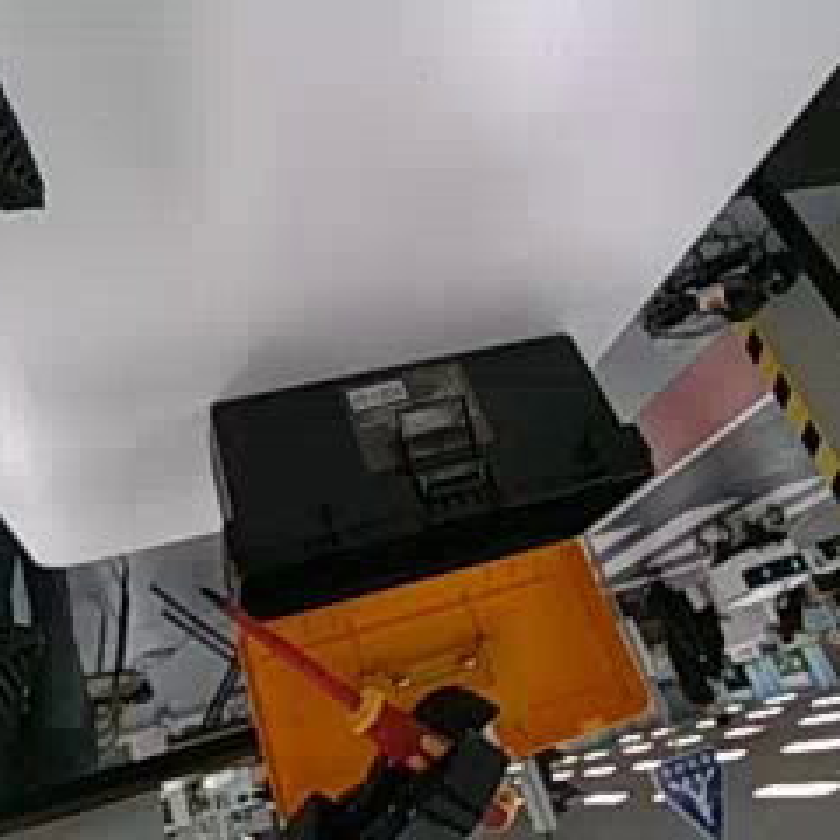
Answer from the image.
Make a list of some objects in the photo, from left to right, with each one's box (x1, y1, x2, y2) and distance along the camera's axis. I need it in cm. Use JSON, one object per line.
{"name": "black and orange toolbox", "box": [214, 336, 651, 816], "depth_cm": 57.0}
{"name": "blue triangular pennant", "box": [651, 749, 728, 840], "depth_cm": 471.0}

